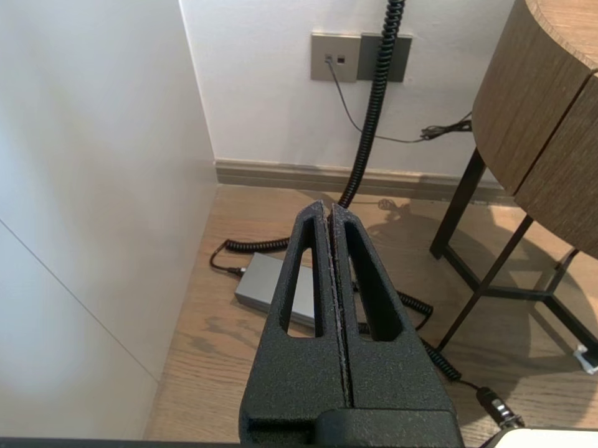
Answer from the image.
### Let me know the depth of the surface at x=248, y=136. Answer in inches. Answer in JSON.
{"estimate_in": 35.1}

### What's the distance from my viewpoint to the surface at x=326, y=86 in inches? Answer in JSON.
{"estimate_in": 30.2}

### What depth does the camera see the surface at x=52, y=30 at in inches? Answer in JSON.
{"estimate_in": 15.2}

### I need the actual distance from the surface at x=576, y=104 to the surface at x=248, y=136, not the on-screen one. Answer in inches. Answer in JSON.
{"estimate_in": 26.0}

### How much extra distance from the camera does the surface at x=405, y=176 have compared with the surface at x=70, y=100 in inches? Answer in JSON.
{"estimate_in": 19.9}

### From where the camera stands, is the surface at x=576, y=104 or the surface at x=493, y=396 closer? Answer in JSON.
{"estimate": "surface at x=576, y=104"}

